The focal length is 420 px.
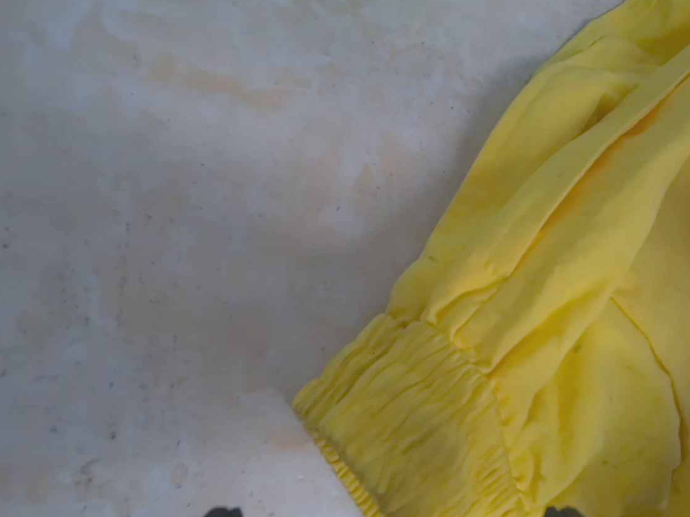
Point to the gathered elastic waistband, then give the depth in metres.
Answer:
(415,437), 0.137 metres

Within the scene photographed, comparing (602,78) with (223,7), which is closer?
(223,7)

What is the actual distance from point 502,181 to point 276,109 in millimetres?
104

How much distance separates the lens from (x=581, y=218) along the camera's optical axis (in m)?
0.17

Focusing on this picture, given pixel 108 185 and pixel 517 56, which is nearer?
pixel 108 185

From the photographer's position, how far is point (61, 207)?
0.478 feet

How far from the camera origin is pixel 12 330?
0.14 m

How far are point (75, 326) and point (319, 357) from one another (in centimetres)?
8.3

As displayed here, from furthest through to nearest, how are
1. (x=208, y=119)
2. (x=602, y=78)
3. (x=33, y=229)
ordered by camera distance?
(x=602, y=78) → (x=208, y=119) → (x=33, y=229)

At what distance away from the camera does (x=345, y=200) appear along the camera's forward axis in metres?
0.18

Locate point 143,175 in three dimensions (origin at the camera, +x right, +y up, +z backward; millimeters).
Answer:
(-71, 27, -154)

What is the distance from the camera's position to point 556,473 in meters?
0.17

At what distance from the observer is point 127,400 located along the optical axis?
0.474 ft

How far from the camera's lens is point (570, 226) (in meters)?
0.17

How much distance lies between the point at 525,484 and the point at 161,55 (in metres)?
0.21

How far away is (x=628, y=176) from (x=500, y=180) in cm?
5.3

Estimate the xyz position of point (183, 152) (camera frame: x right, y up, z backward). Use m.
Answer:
(-0.059, 0.036, -0.159)

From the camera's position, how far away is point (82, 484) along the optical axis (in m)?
0.14
